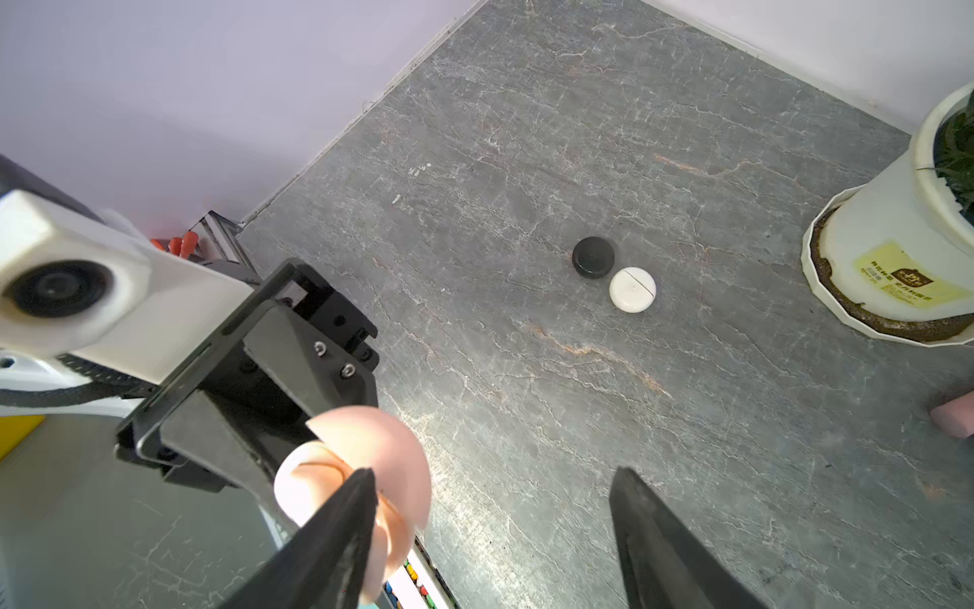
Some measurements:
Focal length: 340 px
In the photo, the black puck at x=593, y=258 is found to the right of the gripper.
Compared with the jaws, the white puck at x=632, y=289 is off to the right.
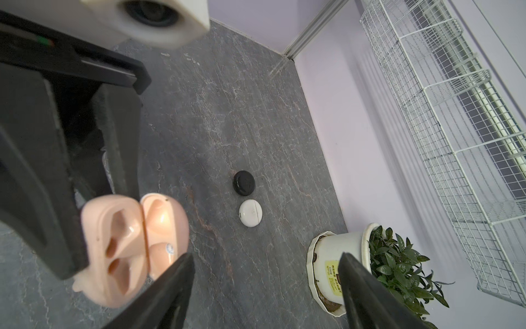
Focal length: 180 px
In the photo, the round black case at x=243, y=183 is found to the left of the gripper.
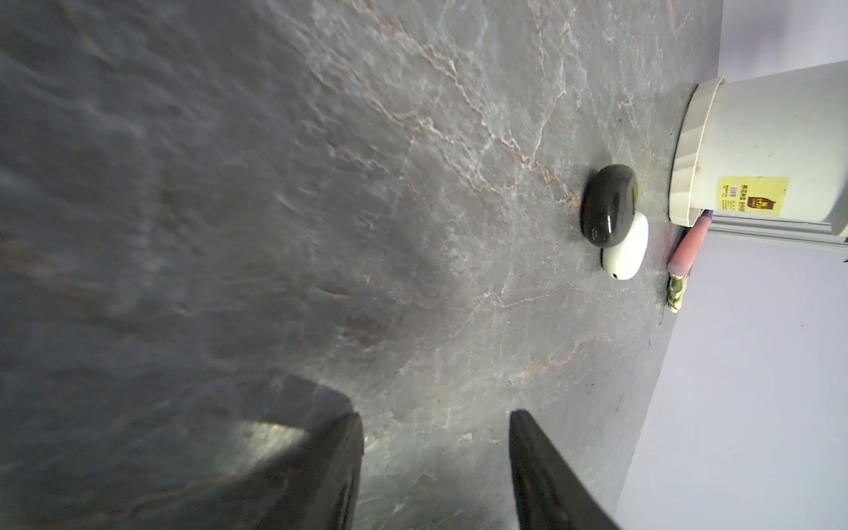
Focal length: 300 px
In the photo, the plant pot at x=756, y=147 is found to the right of the gripper.
